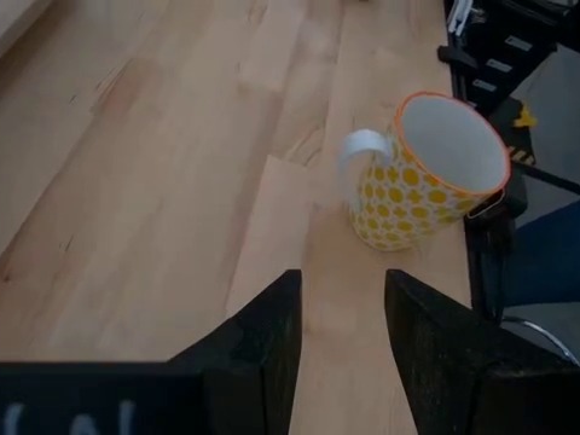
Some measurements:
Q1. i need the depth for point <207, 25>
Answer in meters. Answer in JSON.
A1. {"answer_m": 0.407}

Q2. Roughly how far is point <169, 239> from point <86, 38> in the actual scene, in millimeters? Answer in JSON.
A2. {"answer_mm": 211}

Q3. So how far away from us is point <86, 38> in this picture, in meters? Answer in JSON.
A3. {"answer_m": 0.354}

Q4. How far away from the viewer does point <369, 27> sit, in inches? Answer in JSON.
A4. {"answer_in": 19.4}

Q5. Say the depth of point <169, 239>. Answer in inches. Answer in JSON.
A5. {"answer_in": 11.1}

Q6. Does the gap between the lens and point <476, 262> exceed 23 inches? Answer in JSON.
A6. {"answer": false}

